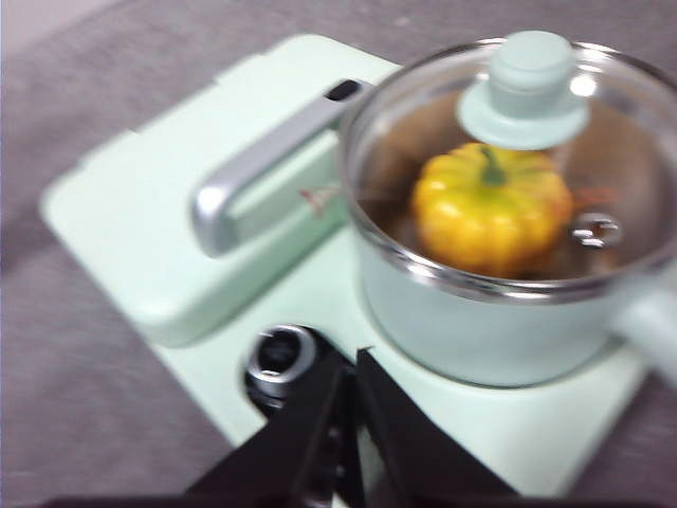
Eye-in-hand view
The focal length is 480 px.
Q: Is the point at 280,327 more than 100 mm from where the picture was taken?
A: Yes.
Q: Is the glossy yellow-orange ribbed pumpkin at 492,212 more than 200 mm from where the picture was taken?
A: Yes.
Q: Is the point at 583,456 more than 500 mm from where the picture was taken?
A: No.
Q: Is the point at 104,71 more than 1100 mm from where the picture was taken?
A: No.
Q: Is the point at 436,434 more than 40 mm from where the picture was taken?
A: Yes.
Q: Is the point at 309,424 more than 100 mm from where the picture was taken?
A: No.
